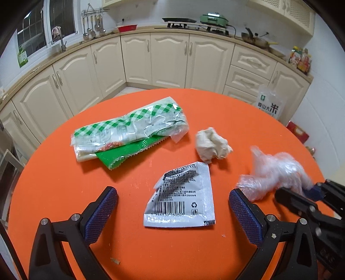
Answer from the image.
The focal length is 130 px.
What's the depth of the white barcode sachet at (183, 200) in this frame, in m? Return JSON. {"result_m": 0.121}
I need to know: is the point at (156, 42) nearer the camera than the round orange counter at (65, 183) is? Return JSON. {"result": false}
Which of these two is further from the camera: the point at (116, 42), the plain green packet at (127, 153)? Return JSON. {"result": "point at (116, 42)"}
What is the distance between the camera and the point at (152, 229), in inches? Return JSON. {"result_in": 4.3}
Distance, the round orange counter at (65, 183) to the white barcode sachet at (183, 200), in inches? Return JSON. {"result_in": 5.6}
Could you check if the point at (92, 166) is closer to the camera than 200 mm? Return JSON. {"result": true}
